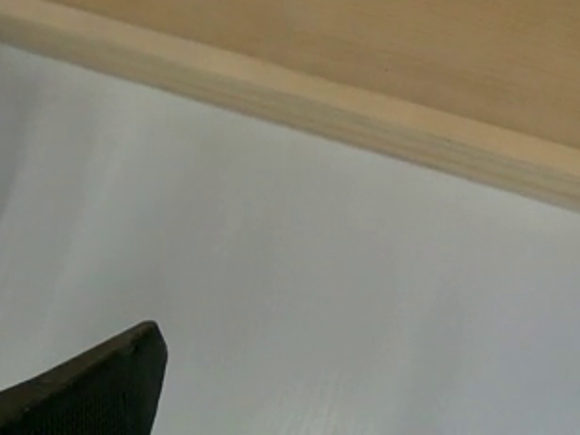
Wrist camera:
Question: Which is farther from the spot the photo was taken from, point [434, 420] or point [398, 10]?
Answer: Point [398, 10].

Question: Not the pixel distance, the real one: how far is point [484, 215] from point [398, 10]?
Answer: Approx. 0.146 meters.

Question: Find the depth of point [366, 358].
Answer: Approx. 0.415 meters.

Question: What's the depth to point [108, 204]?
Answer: Approx. 0.470 meters.

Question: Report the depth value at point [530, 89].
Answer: Approx. 0.441 meters.

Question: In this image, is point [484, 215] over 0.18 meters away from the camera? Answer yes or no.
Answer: Yes.

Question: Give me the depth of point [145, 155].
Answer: Approx. 0.476 meters.

